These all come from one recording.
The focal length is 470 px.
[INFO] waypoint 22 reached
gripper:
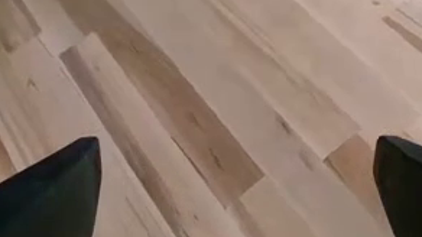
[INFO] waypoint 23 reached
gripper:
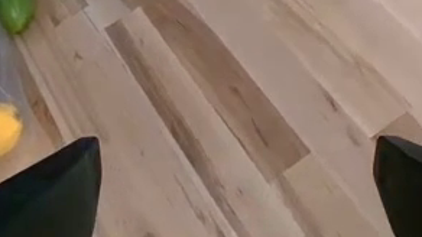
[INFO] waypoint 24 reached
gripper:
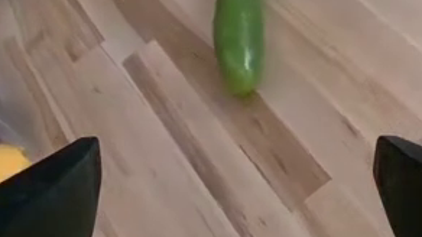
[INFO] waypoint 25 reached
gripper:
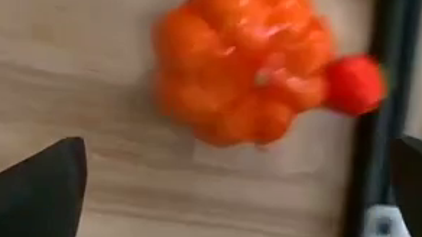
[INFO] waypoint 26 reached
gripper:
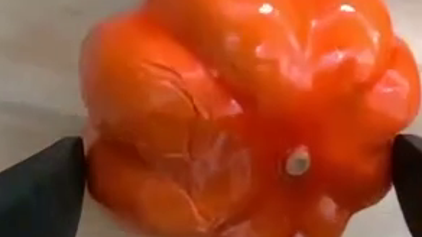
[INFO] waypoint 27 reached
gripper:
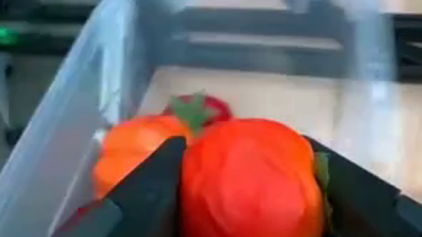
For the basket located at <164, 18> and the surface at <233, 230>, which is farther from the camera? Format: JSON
{"result": "basket located at <164, 18>"}
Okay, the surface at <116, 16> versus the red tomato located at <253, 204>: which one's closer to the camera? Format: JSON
{"result": "red tomato located at <253, 204>"}
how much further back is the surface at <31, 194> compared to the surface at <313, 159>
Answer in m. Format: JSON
{"result_m": 0.161}
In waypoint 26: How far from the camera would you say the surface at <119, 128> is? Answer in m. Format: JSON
{"result_m": 0.093}
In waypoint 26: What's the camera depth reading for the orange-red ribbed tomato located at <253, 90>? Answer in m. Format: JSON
{"result_m": 0.090}
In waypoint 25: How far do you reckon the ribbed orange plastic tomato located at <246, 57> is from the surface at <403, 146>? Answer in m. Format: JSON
{"result_m": 0.097}
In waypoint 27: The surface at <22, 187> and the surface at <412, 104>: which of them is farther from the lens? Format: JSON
{"result": "surface at <412, 104>"}
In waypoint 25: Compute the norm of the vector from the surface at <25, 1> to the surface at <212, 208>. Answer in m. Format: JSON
{"result_m": 0.143}
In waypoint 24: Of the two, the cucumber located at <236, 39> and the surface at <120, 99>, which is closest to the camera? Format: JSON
{"result": "cucumber located at <236, 39>"}
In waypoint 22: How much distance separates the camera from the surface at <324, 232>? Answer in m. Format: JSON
{"result_m": 0.370}
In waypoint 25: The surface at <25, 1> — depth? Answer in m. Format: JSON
{"result_m": 0.228}
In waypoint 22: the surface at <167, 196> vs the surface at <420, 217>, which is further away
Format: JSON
{"result": "surface at <167, 196>"}
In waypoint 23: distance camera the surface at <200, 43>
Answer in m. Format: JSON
{"result_m": 0.449}
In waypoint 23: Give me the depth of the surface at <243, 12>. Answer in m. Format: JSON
{"result_m": 0.451}
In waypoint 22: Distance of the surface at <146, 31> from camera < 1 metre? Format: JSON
{"result": true}
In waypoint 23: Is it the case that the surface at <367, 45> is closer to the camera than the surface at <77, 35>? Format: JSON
{"result": true}
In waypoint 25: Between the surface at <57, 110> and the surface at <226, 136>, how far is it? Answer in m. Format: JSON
{"result_m": 0.089}
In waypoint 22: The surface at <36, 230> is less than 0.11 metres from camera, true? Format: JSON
{"result": true}
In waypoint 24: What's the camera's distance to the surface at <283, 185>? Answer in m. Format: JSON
{"result_m": 0.399}
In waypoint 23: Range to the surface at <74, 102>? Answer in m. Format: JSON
{"result_m": 0.455}
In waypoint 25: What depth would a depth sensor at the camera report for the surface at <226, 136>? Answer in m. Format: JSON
{"result_m": 0.204}
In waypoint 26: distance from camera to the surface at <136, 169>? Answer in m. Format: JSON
{"result_m": 0.095}
